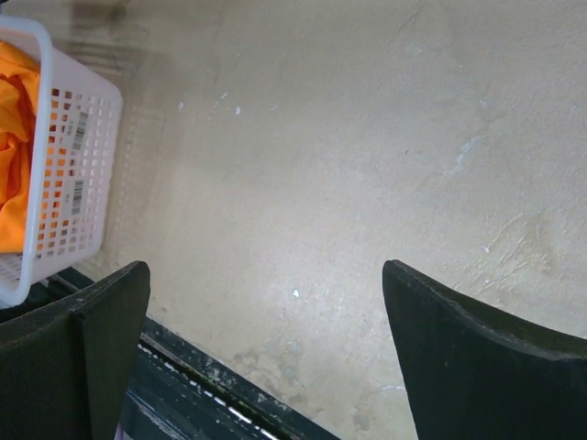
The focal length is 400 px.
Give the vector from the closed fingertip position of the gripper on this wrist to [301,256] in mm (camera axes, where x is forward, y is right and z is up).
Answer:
(175, 16, -12)

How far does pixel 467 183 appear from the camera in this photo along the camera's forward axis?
26.0cm

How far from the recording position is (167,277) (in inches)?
15.96

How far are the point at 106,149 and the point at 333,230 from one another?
268 mm

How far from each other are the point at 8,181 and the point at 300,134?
35.5 cm

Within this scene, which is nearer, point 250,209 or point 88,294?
point 88,294

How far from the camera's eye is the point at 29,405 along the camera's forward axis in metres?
0.07

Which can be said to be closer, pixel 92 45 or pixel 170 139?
pixel 170 139

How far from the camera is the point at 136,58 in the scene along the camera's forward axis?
1.362ft

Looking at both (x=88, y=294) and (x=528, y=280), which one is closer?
(x=88, y=294)

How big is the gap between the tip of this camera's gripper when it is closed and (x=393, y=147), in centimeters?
17.0

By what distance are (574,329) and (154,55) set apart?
416 mm

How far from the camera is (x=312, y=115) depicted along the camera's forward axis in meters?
0.31

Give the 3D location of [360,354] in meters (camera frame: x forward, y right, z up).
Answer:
(0.301, 0.050, -0.101)

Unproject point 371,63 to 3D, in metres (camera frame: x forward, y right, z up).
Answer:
(0.288, 0.055, 0.111)

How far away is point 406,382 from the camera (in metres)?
0.13

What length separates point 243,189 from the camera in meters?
0.35

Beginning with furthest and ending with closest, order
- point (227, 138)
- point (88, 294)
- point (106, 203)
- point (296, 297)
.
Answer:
1. point (106, 203)
2. point (227, 138)
3. point (296, 297)
4. point (88, 294)

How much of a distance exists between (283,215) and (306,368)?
126 mm

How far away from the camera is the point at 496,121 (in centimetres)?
25.0

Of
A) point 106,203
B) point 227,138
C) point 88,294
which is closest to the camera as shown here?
point 88,294

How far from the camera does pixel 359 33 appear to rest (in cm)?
29.2

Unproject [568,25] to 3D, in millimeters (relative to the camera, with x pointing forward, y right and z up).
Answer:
(231, 152, 108)

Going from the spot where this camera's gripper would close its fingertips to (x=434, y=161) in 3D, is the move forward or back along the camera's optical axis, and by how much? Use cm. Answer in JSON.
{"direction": "forward", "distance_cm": 12.0}

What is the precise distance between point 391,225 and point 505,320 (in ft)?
0.65

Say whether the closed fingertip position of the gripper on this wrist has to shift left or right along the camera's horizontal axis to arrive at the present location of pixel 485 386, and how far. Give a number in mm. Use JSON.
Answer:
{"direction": "right", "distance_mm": 49}

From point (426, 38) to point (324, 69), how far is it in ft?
0.24
